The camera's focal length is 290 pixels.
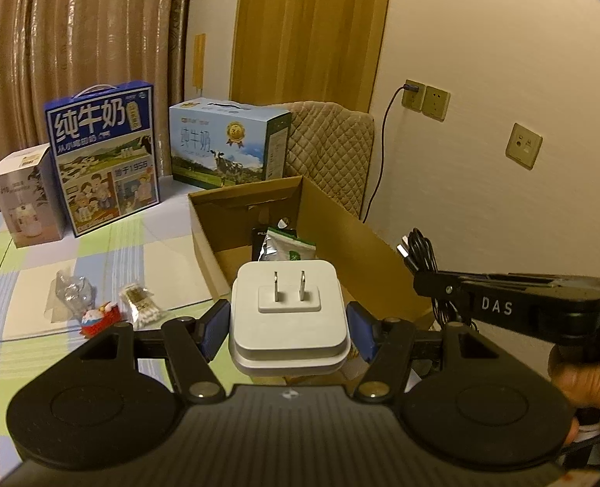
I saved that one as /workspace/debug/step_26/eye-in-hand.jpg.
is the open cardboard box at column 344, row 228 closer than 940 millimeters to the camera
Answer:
Yes.
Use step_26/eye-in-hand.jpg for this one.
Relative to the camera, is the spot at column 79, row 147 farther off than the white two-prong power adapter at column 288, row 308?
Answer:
Yes.
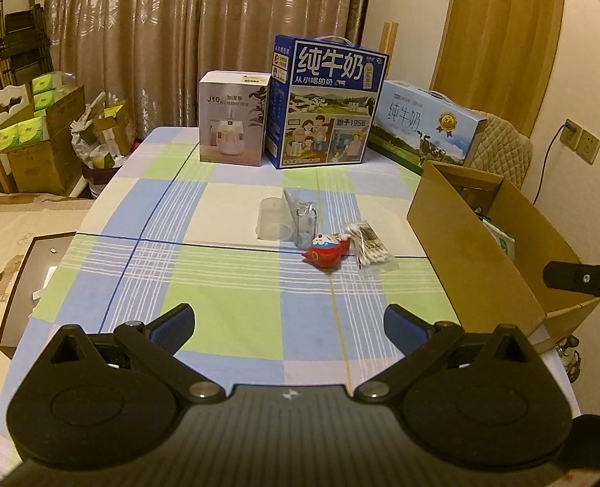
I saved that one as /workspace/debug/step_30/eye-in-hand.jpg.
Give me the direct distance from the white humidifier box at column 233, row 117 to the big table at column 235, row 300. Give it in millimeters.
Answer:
About 370 millimeters.
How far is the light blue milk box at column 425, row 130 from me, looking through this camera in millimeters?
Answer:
About 636 millimeters.
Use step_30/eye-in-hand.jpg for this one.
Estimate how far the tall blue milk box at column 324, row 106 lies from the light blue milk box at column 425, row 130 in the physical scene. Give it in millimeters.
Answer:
About 277 millimeters.
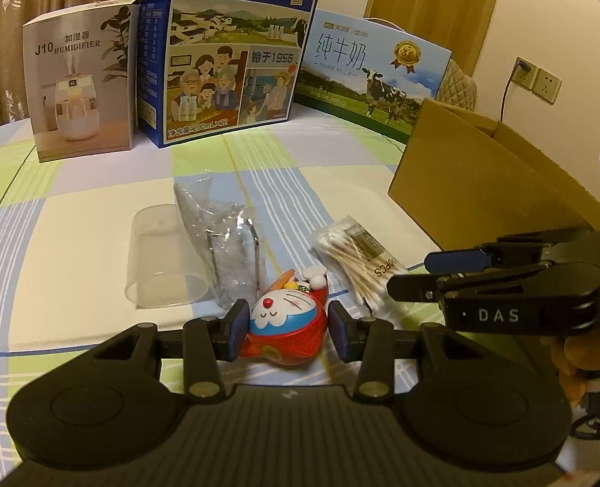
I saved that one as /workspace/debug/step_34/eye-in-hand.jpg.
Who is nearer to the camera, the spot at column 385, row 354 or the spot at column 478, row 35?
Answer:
The spot at column 385, row 354.
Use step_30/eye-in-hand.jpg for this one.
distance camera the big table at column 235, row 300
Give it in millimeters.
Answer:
About 356 millimeters.
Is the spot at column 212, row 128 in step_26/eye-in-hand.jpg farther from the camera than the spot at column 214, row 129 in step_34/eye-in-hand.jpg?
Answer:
Yes.
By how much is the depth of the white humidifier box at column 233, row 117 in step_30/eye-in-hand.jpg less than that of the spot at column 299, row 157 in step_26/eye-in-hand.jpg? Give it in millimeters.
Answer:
316 millimeters.
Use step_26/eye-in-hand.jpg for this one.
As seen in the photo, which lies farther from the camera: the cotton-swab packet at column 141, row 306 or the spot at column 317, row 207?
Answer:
The spot at column 317, row 207.
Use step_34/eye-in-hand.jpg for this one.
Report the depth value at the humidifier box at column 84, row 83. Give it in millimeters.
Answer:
About 213 millimeters.
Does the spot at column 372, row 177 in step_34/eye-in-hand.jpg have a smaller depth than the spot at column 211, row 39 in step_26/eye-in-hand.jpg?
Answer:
Yes.
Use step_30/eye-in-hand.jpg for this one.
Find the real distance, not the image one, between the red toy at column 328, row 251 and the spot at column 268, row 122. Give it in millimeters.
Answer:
About 361 millimeters.
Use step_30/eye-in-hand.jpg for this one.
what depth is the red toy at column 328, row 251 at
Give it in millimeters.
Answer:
About 396 millimeters.
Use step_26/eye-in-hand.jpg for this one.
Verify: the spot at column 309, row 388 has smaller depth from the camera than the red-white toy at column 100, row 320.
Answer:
Yes.
